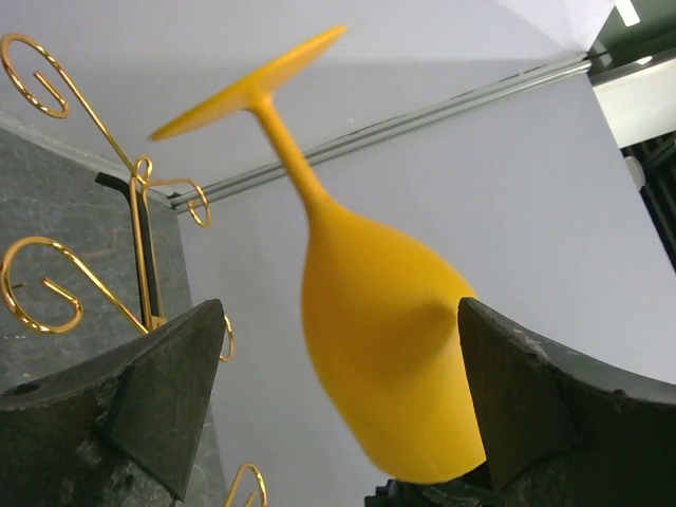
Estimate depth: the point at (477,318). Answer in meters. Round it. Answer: 0.12 meters
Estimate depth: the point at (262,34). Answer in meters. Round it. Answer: 0.54 meters
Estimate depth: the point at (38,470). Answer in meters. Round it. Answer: 0.06 meters
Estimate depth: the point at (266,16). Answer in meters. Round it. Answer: 0.52 meters
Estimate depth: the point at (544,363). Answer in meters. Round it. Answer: 0.09 meters
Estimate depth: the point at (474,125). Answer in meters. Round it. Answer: 0.88 meters
